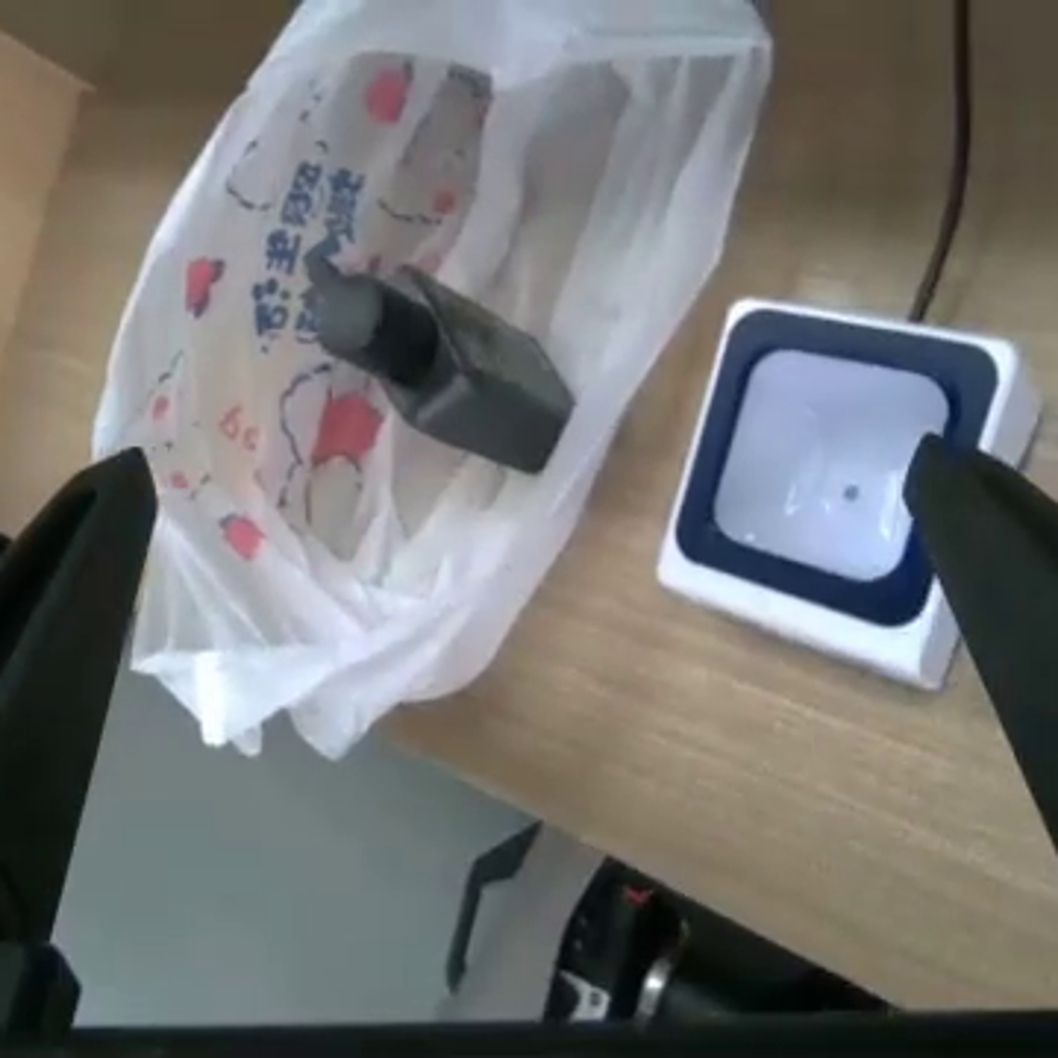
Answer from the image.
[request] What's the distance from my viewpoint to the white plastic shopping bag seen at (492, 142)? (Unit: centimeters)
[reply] about 41.5 cm
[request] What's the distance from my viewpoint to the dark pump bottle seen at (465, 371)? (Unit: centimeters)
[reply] about 35.6 cm
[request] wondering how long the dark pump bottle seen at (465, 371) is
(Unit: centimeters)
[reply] about 11.1 cm
